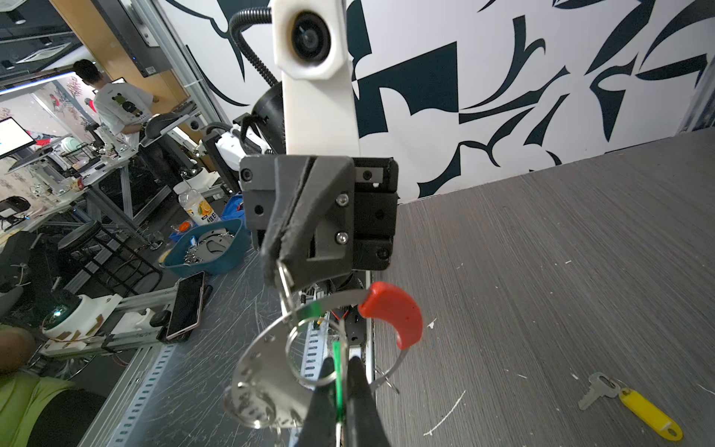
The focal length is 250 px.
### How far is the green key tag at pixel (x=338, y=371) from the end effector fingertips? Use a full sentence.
From the fingertips, the distance to the green key tag at pixel (x=338, y=371) comes to 0.6 inches.

